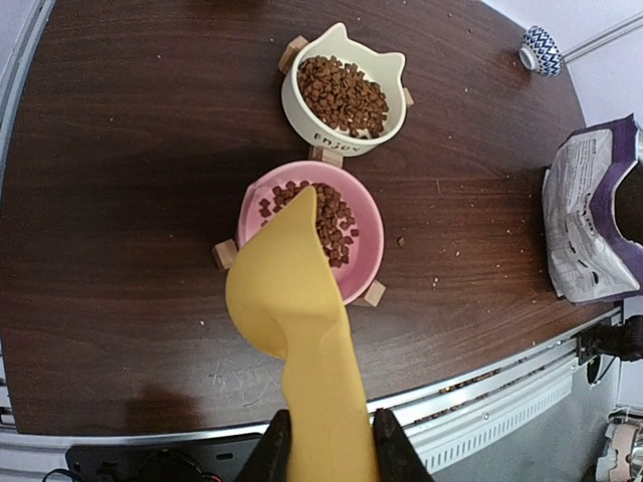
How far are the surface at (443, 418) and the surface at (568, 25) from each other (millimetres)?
969 mm.
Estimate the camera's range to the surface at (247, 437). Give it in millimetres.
282 mm.
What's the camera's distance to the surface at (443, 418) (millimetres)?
378 mm.
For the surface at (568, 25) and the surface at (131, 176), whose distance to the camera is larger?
The surface at (568, 25).
